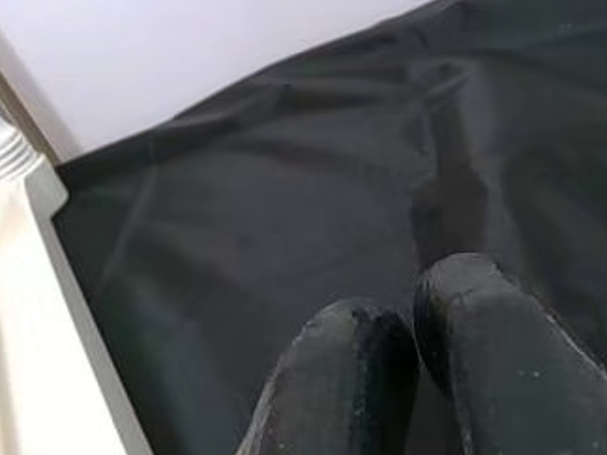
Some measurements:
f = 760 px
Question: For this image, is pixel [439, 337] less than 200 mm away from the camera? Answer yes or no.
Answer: yes

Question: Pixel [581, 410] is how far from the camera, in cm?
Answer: 6.1

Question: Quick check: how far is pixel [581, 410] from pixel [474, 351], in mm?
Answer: 12

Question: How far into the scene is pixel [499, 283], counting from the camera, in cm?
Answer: 8.2

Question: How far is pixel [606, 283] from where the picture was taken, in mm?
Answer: 212

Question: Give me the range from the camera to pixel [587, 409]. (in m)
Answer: 0.061

